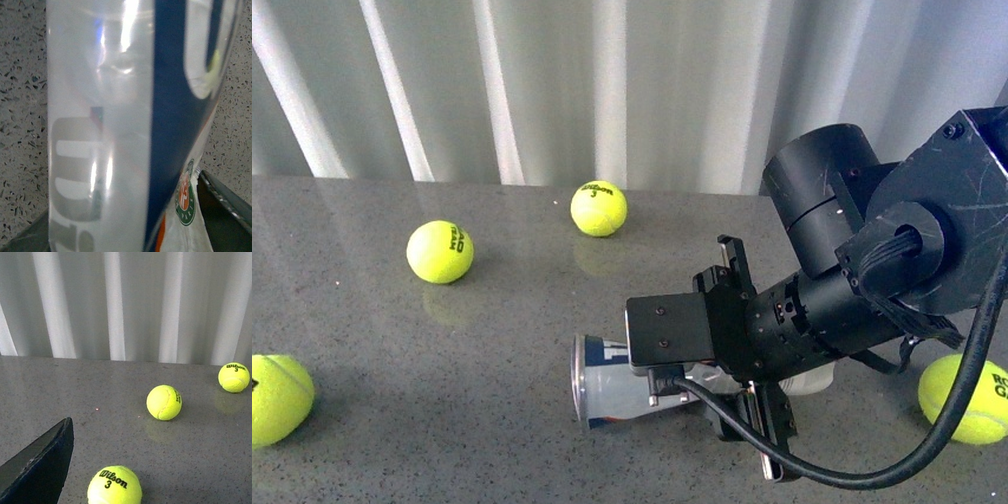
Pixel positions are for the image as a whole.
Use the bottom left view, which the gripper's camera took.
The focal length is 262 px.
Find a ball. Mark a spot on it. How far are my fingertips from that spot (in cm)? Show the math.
Where the fingertips would meet: at (177, 429), depth ≈ 10.2 cm
Ball: at (114, 494), depth ≈ 30.7 cm
Ahead = object depth − fingertip depth = 30.7 − 10.2 = 20.5 cm
Right of the fingertips ≈ -5.6 cm
Down from the fingertips ≈ 12.1 cm
Straight-line distance = √(ahead² + right² + down²) = √(20.5² + (-5.6)² + 12.1²) = 24.5 cm
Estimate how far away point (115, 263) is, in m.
0.56
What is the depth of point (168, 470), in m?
0.41
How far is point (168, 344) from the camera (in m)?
0.68
